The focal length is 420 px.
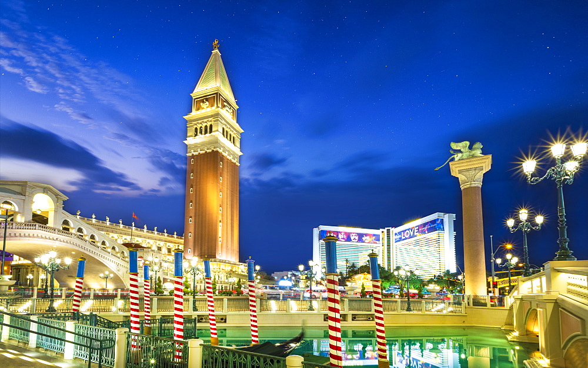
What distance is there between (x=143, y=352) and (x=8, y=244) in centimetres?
4079

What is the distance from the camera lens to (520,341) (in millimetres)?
24344

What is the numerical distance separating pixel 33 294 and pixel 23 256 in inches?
925

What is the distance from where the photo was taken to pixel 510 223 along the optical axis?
23531 millimetres

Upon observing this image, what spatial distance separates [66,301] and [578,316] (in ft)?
89.6

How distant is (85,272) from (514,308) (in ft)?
150

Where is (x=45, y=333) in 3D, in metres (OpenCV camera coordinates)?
(-8.68, 5.21, 14.52)

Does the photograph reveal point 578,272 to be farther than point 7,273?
No

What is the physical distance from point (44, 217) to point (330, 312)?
63.0m

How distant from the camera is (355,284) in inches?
2753

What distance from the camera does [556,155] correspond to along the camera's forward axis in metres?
14.8

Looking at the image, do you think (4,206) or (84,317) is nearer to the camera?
(84,317)

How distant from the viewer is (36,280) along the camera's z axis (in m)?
59.7

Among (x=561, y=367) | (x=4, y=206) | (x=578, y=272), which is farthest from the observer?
(x=4, y=206)

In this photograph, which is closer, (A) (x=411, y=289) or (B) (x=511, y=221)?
(B) (x=511, y=221)

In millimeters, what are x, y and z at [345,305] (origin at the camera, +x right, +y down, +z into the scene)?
(3891, 9183, 31438)

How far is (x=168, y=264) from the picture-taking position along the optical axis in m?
62.4

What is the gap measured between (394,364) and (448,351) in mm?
4802

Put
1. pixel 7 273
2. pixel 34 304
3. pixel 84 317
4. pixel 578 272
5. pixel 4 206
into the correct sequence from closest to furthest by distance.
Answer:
pixel 578 272 → pixel 84 317 → pixel 34 304 → pixel 4 206 → pixel 7 273

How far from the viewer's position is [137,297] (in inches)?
612

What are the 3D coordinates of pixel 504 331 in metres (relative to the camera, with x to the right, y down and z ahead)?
(14.50, 10.13, 28.59)

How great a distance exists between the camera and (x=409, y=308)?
32.2m

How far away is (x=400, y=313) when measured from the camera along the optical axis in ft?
104
